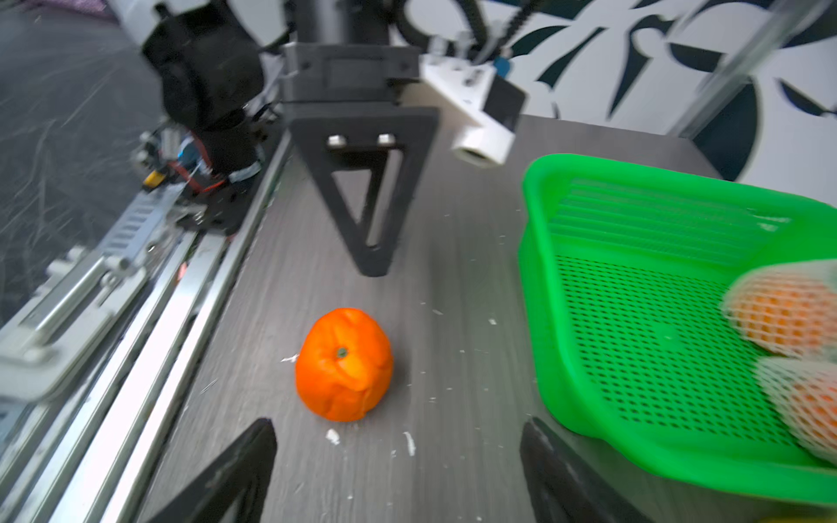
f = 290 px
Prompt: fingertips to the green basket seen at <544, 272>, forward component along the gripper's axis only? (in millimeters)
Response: 127 millimeters

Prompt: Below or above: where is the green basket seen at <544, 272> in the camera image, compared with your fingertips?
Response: Above

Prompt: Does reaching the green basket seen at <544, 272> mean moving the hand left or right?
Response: Right

